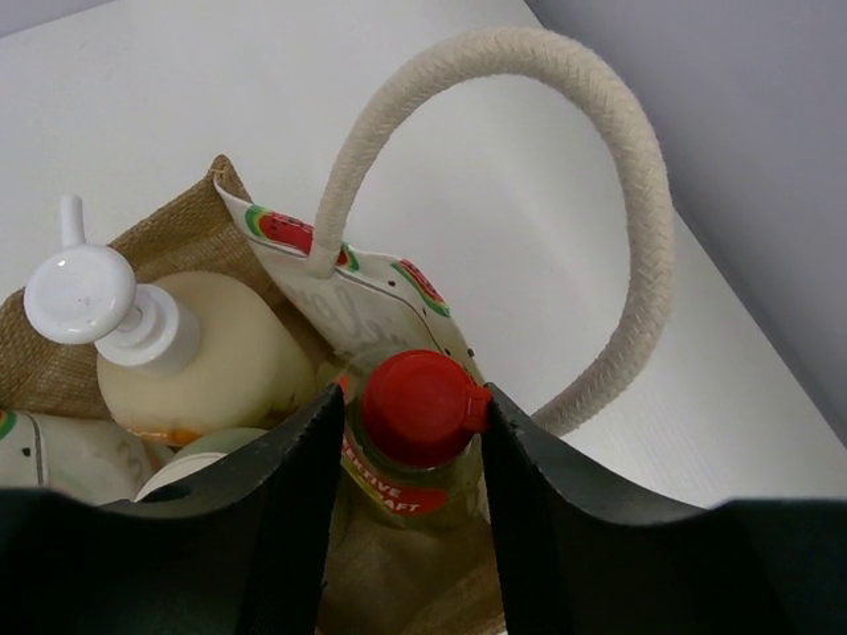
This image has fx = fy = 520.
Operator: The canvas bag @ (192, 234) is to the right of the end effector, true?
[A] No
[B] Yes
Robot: A
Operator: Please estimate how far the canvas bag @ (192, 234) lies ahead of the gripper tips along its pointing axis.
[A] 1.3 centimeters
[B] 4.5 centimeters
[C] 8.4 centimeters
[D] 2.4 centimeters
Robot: C
